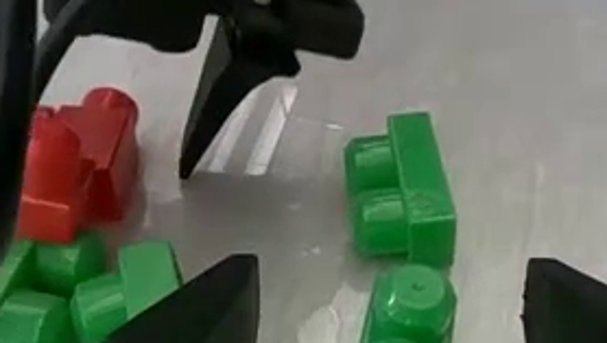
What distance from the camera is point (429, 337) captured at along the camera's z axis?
245mm

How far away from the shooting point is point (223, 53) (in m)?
0.287

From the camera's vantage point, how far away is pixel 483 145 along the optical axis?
35.8 centimetres

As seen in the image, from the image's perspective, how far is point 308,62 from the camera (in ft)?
1.312

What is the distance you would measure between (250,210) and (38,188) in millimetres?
97

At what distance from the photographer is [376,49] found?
41.1cm

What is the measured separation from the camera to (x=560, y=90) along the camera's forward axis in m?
0.391

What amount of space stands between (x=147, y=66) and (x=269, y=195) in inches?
4.65

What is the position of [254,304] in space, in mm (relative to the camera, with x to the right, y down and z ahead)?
(-7, 19, 99)

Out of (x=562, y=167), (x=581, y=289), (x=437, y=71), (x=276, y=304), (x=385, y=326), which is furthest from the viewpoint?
(x=437, y=71)

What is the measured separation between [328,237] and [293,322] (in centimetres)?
4.7

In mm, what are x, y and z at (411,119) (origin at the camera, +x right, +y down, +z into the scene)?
(48, -24, 318)

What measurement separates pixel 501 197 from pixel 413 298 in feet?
0.347

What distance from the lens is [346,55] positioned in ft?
0.922

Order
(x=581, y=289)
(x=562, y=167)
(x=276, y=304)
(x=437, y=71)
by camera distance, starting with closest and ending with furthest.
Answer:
1. (x=581, y=289)
2. (x=276, y=304)
3. (x=562, y=167)
4. (x=437, y=71)

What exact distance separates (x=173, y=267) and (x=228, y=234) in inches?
2.11

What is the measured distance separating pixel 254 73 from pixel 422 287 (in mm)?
105

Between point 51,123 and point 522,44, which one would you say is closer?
point 51,123

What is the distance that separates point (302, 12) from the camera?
10.62 inches

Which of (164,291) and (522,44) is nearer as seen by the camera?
(164,291)

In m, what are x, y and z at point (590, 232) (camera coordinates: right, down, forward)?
(0.130, 0.028, 0.319)

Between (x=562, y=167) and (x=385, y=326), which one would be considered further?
(x=562, y=167)

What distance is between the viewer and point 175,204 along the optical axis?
321 millimetres
